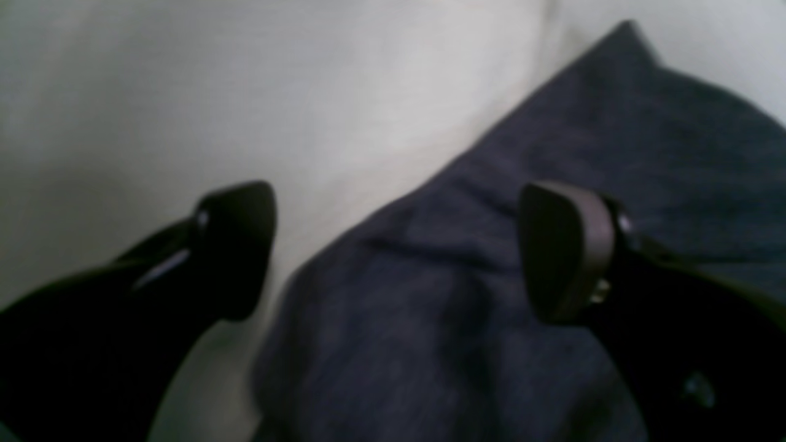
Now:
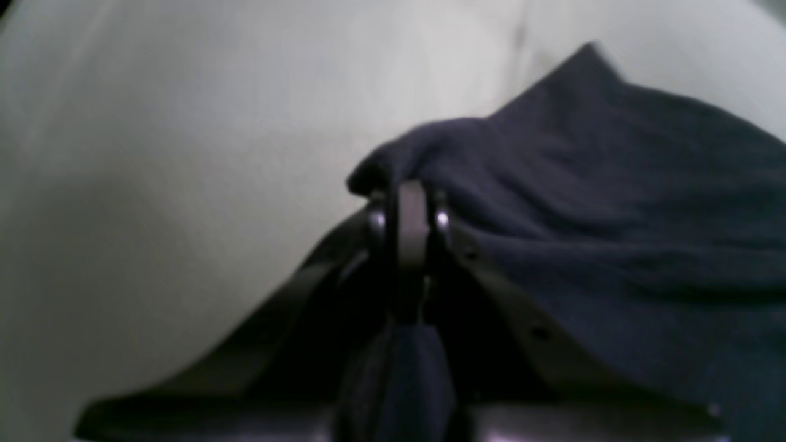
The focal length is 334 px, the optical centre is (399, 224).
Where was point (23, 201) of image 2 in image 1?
[24, 200]
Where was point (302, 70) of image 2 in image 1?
[315, 56]
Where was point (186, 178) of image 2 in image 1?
[194, 177]
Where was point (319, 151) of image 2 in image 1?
[334, 150]
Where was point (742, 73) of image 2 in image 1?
[780, 69]
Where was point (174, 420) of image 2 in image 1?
on the gripper
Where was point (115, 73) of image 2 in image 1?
[111, 56]
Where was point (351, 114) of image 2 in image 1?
[368, 108]
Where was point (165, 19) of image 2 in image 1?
out of view
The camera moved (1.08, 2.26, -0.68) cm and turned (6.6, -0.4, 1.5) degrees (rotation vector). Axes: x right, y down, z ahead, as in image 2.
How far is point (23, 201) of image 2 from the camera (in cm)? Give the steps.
Same point in image 1: (24, 200)
Lens distortion: too large to triangulate
Depth by eye: about 16.1 cm
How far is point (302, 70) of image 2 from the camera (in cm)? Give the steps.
Same point in image 1: (315, 56)
Lens distortion: small
With the camera's turn undone = (315, 56) rotated by (-6.6, 0.4, -1.5) degrees = (318, 104)
Disparity in y = 104 - 70 = 34 px
Pixels from centre = 104 - 224 = -120 px
Depth = (focal length * move down - pixels from centre * move ahead) / disparity = (334 * 2.26 - (-120) * (-0.68)) / 34 = (754.84 - 81.6) / 34 = 673.24 / 34 = 19.8 cm
